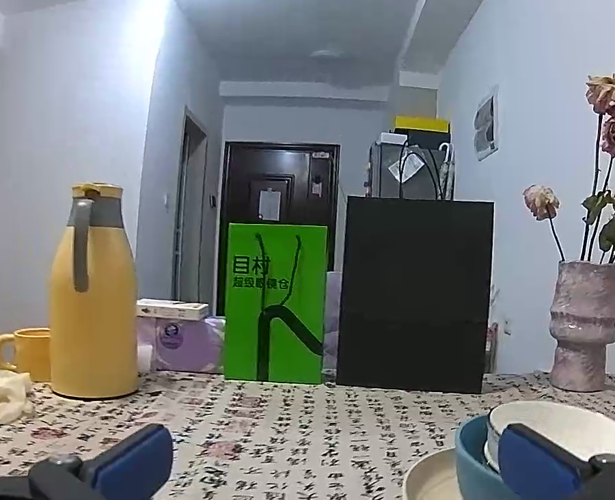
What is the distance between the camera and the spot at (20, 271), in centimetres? Looks like 306.6 centimetres.
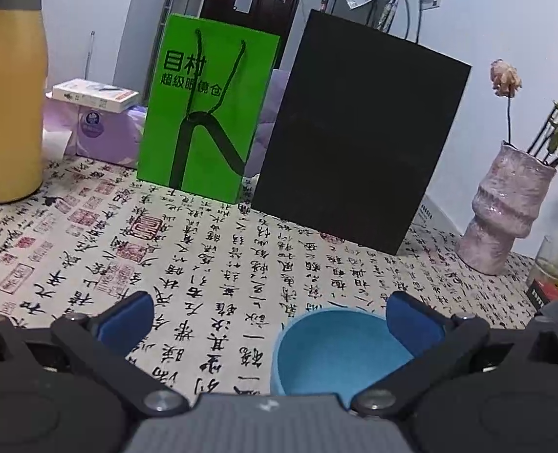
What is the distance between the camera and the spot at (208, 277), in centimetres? Looks like 41.9 centimetres.
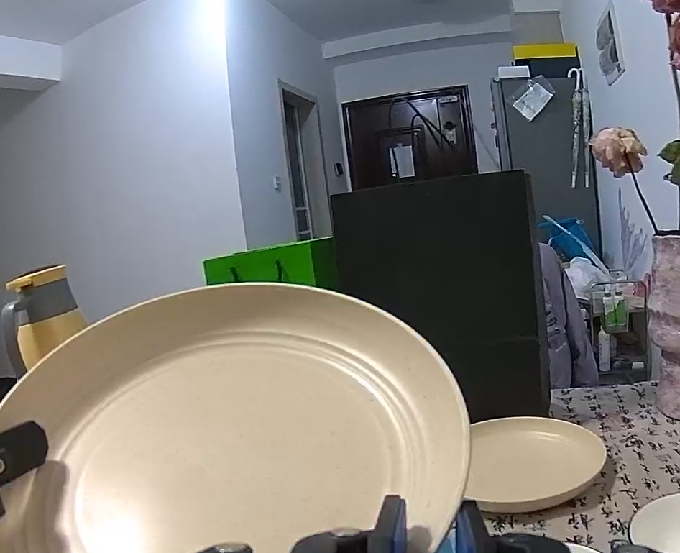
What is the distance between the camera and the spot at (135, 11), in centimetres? Looks like 321.2 centimetres.
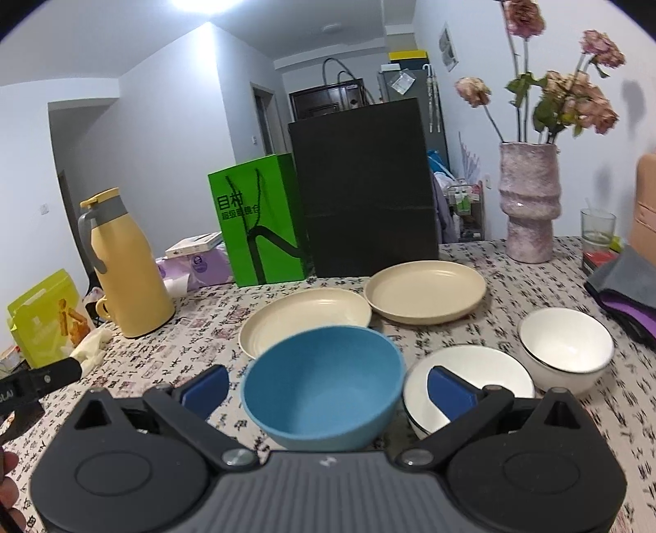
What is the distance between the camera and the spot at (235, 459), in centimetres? Looks like 5.7 centimetres.
